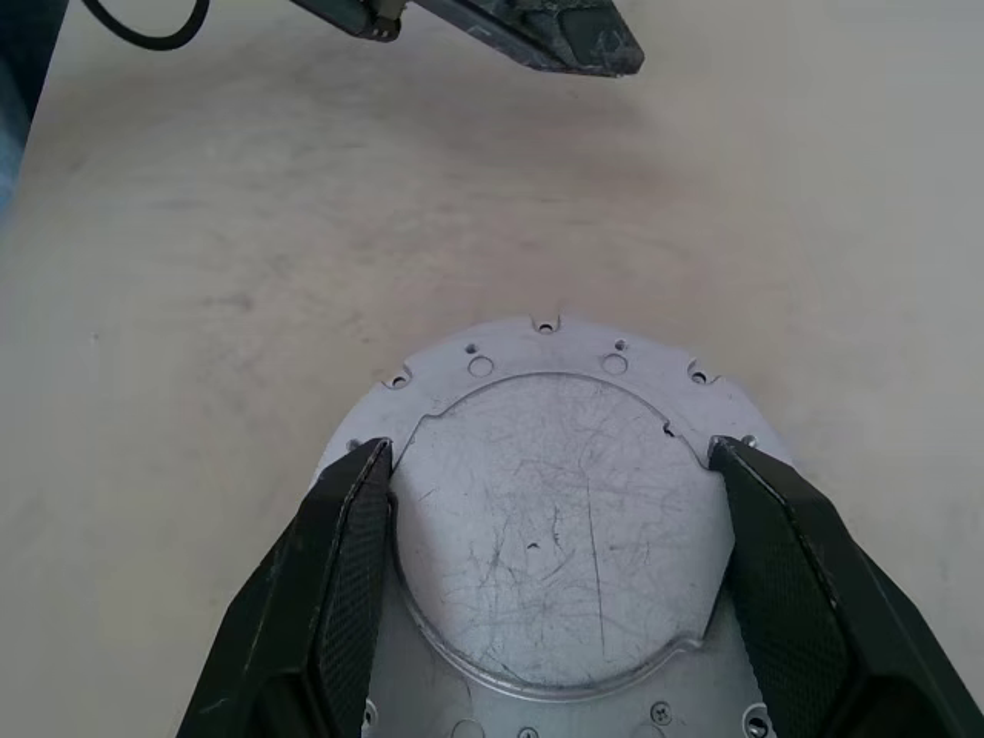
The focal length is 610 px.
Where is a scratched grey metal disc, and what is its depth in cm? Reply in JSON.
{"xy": [565, 523], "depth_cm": 9.6}
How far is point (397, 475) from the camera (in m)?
0.10
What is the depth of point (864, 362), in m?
0.16
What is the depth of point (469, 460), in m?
0.10
